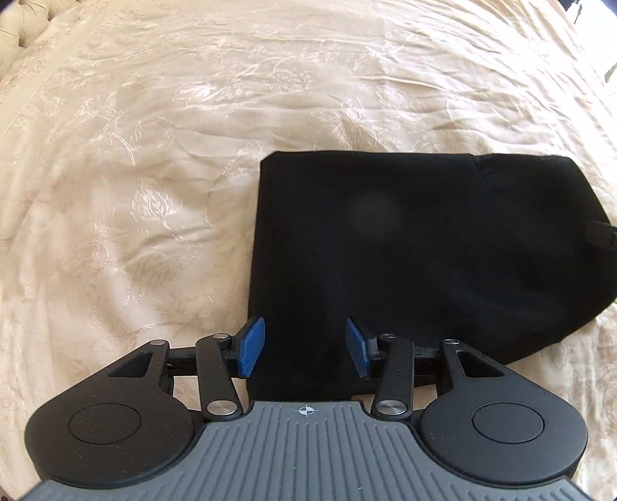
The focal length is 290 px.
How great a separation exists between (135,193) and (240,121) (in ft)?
0.396

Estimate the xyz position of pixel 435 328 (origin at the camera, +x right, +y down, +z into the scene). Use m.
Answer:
(0.075, 0.050, 0.165)

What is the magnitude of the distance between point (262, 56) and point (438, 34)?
0.990 ft

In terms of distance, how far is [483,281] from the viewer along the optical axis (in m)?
0.174

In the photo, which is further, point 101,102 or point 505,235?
point 101,102

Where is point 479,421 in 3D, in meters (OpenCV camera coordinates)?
(0.039, 0.041, 0.051)

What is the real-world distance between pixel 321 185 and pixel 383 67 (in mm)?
218

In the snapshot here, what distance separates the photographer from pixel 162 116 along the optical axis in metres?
0.250

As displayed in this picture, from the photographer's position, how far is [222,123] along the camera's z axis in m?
0.246

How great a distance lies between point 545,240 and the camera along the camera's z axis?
17.2 centimetres

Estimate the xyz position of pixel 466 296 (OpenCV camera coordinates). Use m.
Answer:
(0.100, 0.031, 0.171)

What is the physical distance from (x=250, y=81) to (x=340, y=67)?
108 mm

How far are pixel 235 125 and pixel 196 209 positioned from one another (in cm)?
9.8

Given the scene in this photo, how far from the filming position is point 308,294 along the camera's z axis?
6.65 inches

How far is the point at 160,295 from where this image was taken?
0.611ft

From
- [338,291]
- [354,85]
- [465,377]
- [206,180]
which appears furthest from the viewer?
[354,85]

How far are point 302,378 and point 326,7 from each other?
555 mm

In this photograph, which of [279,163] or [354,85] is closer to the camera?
[279,163]

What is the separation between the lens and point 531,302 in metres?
0.164

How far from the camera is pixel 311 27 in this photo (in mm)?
332

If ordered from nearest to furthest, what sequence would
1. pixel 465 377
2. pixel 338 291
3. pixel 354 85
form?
pixel 465 377, pixel 338 291, pixel 354 85

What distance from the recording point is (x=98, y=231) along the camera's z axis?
195mm

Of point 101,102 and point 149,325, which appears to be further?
point 101,102
